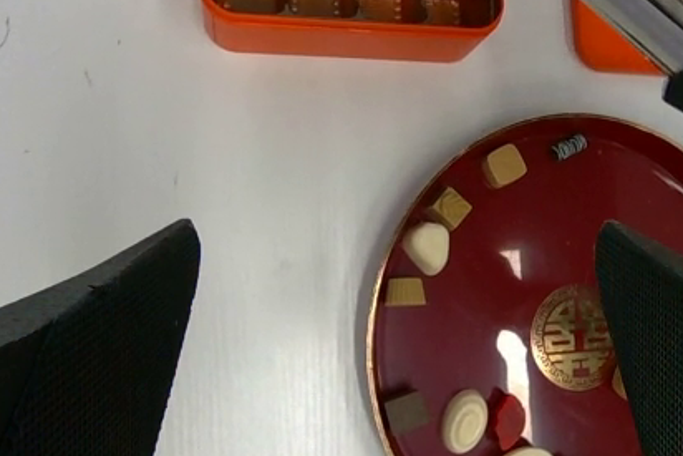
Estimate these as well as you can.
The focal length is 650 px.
<question>Relative to the plate at pixel x=484, y=332, is the camera's pointing error a rightward one?</question>
<answer>No</answer>
<question>With sorted(objs, key=lambda o: o.x), would the gold round emblem appear after or before a detection at the image's centre column?</question>
<answer>After</answer>
<question>Which way should the plate at pixel x=484, y=332 slide to reach the nearer side edge of the photo, right or left?</question>
<answer>Right</answer>
